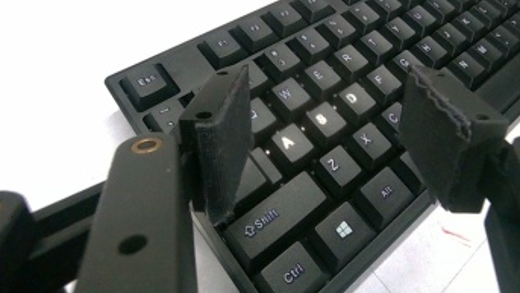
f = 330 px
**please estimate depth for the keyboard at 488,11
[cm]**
19.6

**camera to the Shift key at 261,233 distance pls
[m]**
0.116

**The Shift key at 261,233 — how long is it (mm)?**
38

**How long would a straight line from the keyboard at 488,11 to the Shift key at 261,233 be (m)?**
0.183

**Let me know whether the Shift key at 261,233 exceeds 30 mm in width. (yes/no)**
no

